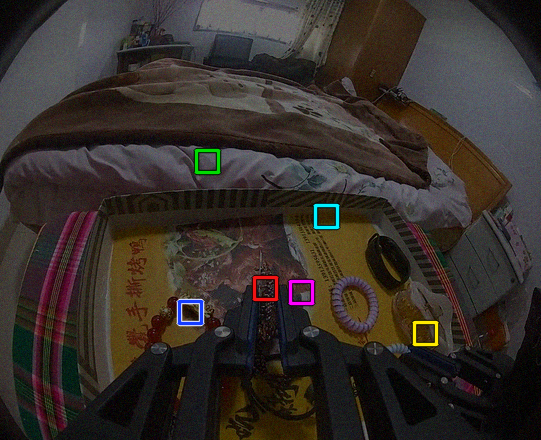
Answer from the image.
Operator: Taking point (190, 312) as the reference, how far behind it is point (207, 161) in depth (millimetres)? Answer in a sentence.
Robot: The camera's distance to point (207, 161) is greater than its distance to point (190, 312) by 211 mm.
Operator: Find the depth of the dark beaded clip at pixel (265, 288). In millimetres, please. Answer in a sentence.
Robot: Relative to the camera, the dark beaded clip at pixel (265, 288) sits at a depth of 147 mm.
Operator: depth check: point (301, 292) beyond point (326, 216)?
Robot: Nope.
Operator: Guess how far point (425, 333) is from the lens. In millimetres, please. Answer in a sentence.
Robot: Looking through the camera, point (425, 333) is about 140 mm away.
